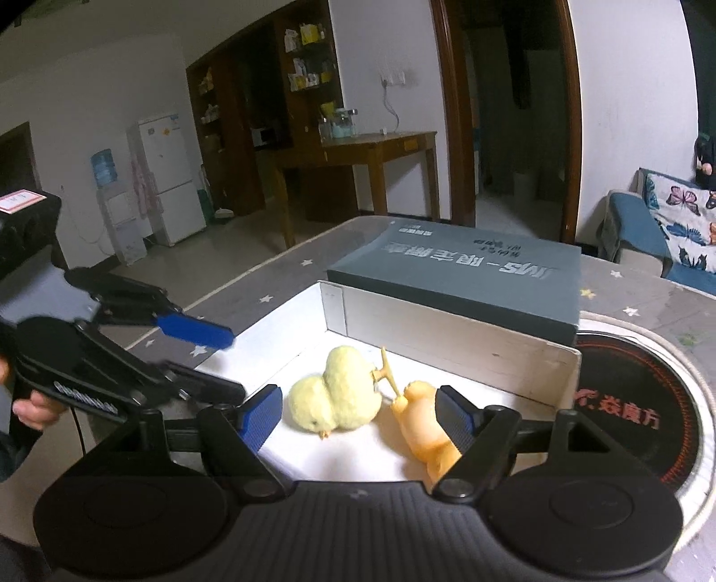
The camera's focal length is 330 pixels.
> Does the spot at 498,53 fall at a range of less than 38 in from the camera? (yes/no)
no
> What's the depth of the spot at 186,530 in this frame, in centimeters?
Depth: 4.0 cm.
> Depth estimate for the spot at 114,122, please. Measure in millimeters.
Around 2577 mm.
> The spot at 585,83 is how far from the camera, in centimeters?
The depth is 123.9 cm.
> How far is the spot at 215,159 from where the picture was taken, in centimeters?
Estimated at 357.6 cm.
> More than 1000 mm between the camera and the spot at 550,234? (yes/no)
yes
